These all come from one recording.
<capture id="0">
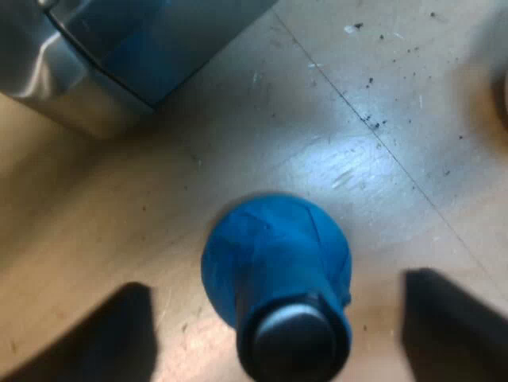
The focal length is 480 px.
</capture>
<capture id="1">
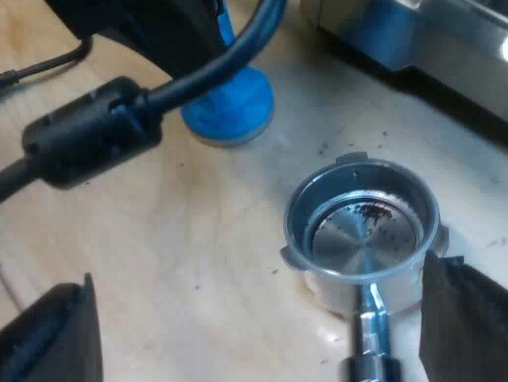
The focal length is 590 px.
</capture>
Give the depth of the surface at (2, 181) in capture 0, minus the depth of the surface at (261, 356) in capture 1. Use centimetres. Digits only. -8.8
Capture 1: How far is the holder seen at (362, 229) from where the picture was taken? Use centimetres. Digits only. 25.5
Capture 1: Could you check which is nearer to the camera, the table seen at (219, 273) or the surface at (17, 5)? table seen at (219, 273)
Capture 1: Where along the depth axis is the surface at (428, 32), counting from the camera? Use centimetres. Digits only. 27.3
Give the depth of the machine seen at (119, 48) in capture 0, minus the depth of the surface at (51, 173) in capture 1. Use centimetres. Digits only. -6.0
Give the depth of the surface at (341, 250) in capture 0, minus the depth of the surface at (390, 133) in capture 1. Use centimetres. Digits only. -15.0
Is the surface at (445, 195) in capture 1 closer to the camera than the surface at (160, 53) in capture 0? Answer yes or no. no
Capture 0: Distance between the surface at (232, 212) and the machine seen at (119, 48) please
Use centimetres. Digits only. 6.4
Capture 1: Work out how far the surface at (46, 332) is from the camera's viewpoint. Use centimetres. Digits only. 8.3
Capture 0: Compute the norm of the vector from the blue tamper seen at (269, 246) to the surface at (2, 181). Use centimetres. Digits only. 9.2
